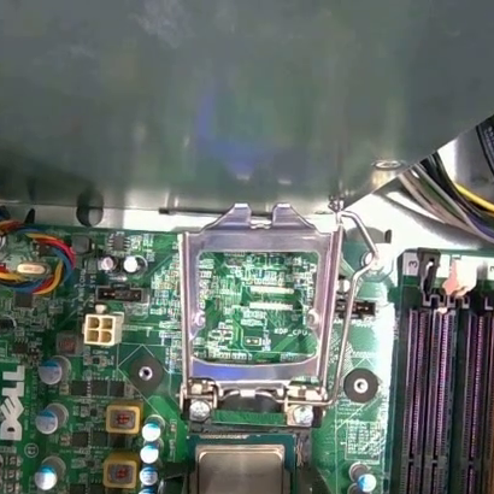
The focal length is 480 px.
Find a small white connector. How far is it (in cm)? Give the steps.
Location: (101, 325)
Opposite edges: (83, 330), (122, 330)
Size in the image = 122 - 83 = 39 px
Actual size: about 1.2 cm
Depth = focal length * actual size / size in the image = 480 * 1.2 / 39 = 14.8 cm
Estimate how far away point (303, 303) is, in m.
0.17
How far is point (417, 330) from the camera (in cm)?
16.3
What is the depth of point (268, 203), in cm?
15.1
